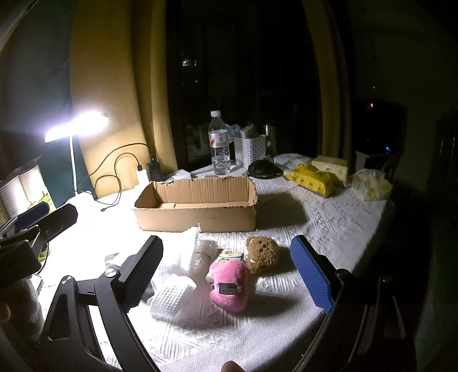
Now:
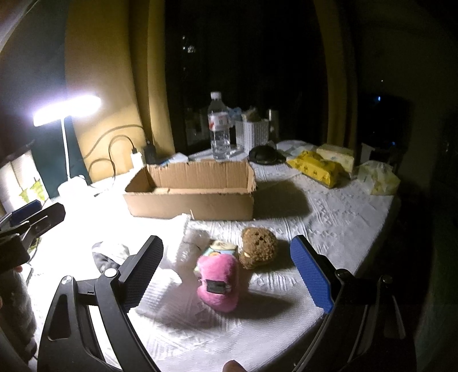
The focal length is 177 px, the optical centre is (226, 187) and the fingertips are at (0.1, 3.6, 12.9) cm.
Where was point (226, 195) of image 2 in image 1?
[231, 208]
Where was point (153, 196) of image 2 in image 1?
[162, 211]
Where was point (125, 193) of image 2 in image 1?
[134, 208]
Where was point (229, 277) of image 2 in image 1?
[239, 279]
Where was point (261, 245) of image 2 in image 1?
[264, 251]
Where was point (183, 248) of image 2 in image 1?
[195, 257]
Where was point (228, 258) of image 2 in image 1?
[238, 263]
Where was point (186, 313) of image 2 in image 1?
[200, 316]
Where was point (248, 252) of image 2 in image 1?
[253, 258]
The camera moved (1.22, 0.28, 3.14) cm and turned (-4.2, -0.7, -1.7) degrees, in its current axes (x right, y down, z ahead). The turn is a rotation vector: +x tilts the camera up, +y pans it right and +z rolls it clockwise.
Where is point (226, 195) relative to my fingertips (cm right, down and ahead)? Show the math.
Same point in image 1: (231, 208)
Lens distortion: small
Without the rotation = (231, 208) rotated by (4.2, 0.7, 1.7) degrees = (233, 195)
Parallax in x = 233 − 226 = 7 px, too small to triangulate
Depth ≈ 28.8 cm
Right of the camera = (x − centre x) × depth / focal length = (226 − 226) × 28.8 / 177 = 0.0 cm
Down from the camera = (y − centre y) × depth / focal length = (195 − 187) × 28.8 / 177 = 1.3 cm
Offset = (right, down, depth) − fingertips = (0.0, 1.3, 28.8) − (0.1, 3.6, 12.9) = (-0.1, -2.3, 15.9) cm
Would the fingertips close on that exact spot? no
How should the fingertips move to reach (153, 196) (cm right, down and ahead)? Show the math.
Same point in image 1: (162, 211)
Lens distortion: too large to triangulate
Depth ≈ 29.8 cm
Right of the camera ≈ -13.1 cm
Down from the camera ≈ 1.7 cm
Offset = (right, down, depth) − fingertips = (-13.1, 1.7, 29.8) − (0.1, 3.6, 12.9) = (-13.2, -1.9, 16.9) cm
Would the fingertips close on that exact spot? no
